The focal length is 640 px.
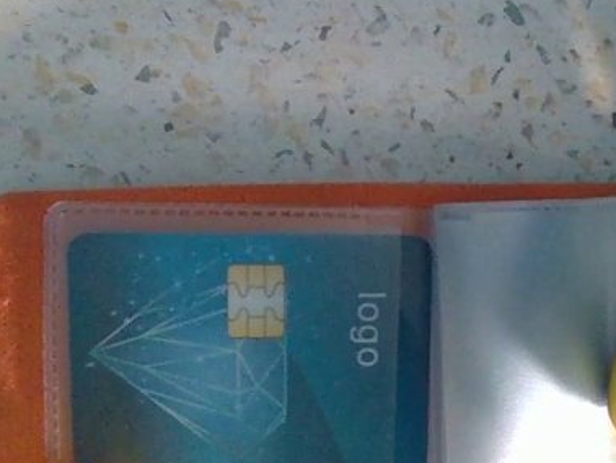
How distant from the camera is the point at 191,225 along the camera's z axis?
0.329ft

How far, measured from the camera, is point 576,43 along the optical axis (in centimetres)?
12.2

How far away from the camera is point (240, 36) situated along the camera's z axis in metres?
0.106

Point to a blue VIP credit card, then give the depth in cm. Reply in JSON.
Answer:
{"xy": [237, 423], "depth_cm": 9.9}

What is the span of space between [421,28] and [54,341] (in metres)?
0.080

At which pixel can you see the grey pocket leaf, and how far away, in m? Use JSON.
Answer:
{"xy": [532, 374], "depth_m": 0.109}

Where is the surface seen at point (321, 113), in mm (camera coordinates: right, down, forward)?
(2, -20, 109)

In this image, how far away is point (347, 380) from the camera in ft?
0.336

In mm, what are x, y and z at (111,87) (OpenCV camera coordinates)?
(-30, -22, 101)

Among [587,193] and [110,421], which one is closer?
[110,421]

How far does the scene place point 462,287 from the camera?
0.107m

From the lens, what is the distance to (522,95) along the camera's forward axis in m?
0.119

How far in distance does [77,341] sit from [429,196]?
62mm

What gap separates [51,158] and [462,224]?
0.219 feet

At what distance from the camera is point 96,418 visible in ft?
0.313

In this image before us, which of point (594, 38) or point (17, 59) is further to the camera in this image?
point (594, 38)

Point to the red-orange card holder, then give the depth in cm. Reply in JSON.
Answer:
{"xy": [8, 339], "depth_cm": 9.5}

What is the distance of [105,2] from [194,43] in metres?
0.014

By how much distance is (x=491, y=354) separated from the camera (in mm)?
107
